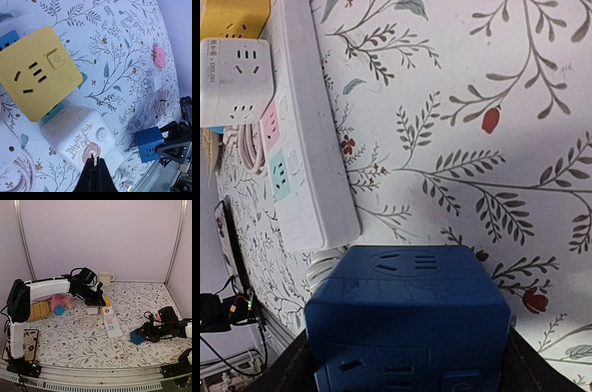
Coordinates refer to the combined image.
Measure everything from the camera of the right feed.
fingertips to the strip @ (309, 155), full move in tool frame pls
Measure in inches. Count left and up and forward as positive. 2.4, 1.5, 3.9
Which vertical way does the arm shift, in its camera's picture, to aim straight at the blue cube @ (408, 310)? up
